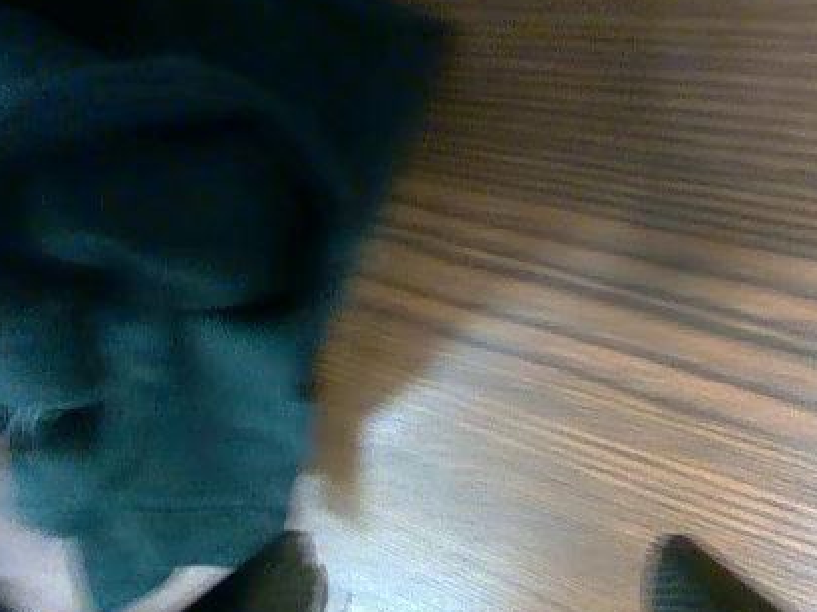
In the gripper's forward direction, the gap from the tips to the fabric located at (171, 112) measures 1.9 inches.
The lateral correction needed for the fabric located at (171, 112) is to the left.
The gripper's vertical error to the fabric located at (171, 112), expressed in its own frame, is 2.3 inches up.
